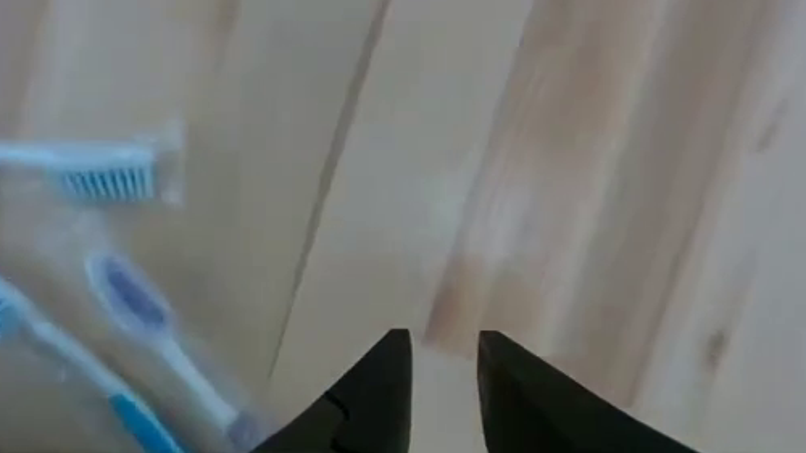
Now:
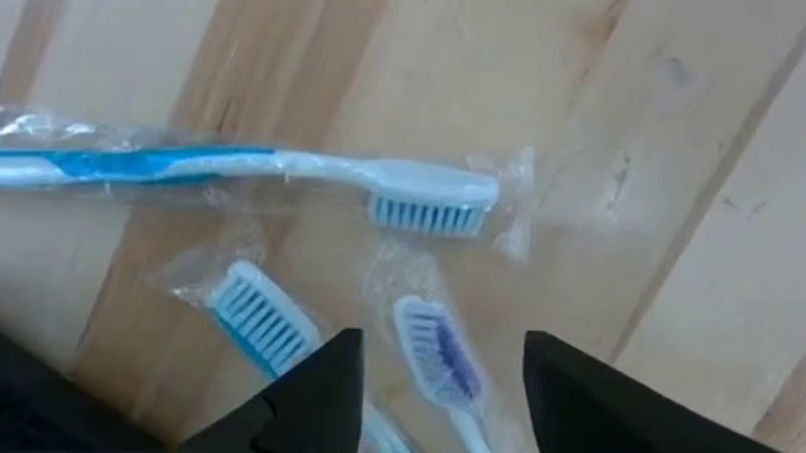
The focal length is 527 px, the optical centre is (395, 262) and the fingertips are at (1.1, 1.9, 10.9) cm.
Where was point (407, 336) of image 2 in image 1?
[99, 283]
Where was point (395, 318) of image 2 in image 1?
[87, 271]
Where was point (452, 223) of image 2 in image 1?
[126, 184]
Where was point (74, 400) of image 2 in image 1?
out of view
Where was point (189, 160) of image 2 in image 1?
out of view
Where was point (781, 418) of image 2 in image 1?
[447, 304]
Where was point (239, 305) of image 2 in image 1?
out of view
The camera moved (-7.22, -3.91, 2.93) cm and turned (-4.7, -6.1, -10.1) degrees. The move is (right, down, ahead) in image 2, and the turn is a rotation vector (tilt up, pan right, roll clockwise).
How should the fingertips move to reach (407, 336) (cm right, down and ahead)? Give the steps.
Same point in image 1: (99, 283)
Lens distortion: small
Corrected for the turn = (99, 283) rotated by (4.7, 6.1, 10.1) degrees = (172, 195)
Parallax in x = 172 - 407 = -235 px
Pixels from centre = 172 - 395 = -223 px
Depth = (focal length * move right - pixels from centre * move ahead) / parallax = (527 * (-7.22) - (-223) * 2.93) / (-235) = (-3804.94 - (-653.39)) / (-235) = -3151.55 / (-235) = 13.4 cm
Right of the camera = (x - centre x) * depth / focal length = (407 - 395) * 13.4 / 527 = 0.3 cm
Down from the camera = (y - centre y) * depth / focal length = (336 - 262) * 13.4 / 527 = 1.9 cm
Offset = (right, down, depth) - fingertips = (0.3, 1.9, 13.4) - (1.1, 1.9, 10.9) = (-0.8, 0.0, 2.5) cm
Between the fingers? no
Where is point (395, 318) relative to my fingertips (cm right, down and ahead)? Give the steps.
Same point in image 1: (87, 271)
Lens distortion: small
Corrected for the turn = (87, 271) rotated by (4.7, 6.1, 10.1) degrees = (163, 182)
Parallax in x = 163 - 395 = -232 px
Pixels from centre = 163 - 395 = -232 px
Depth = (focal length * move right - pixels from centre * move ahead) / parallax = (527 * (-7.22) - (-232) * 2.93) / (-232) = (-3804.94 - (-679.76)) / (-232) = -3125.18 / (-232) = 13.5 cm
Right of the camera = (x - centre x) * depth / focal length = (395 - 395) * 13.5 / 527 = 0.0 cm
Down from the camera = (y - centre y) * depth / focal length = (318 - 262) * 13.5 / 527 = 1.4 cm
Offset = (right, down, depth) - fingertips = (0.0, 1.4, 13.5) - (1.1, 1.9, 10.9) = (-1.1, -0.5, 2.6) cm
Between the fingers? no
